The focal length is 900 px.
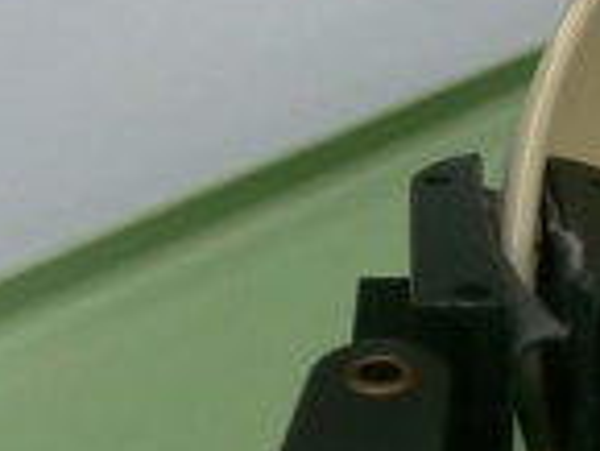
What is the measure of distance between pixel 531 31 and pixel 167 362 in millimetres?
145

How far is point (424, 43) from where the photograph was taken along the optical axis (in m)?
0.266

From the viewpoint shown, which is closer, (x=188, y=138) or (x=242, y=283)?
(x=242, y=283)

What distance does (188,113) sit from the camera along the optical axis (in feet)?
0.838

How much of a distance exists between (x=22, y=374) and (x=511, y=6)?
0.173 m

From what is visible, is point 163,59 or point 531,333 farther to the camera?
point 163,59

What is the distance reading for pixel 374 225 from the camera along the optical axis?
0.230 m

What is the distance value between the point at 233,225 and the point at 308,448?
169mm

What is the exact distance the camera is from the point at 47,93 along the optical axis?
262 millimetres

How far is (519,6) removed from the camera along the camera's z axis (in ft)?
0.894

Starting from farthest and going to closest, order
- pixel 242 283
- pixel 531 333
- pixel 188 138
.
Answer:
pixel 188 138, pixel 242 283, pixel 531 333

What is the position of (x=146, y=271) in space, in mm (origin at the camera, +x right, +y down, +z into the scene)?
(-36, 11, 226)

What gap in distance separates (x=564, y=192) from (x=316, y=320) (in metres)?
0.130

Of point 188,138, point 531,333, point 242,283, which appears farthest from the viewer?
point 188,138

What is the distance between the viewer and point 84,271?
22.1cm

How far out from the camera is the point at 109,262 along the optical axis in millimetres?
223

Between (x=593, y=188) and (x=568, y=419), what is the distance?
0.026 metres

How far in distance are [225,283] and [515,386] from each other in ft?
0.481

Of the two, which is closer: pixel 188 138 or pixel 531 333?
pixel 531 333

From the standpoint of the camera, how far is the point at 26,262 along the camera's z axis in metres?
0.218

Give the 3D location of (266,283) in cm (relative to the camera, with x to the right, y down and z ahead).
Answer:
(-0.7, 1.4, 22.3)

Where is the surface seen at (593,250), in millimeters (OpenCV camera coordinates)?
(27, 2, 80)

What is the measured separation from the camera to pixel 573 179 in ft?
0.307
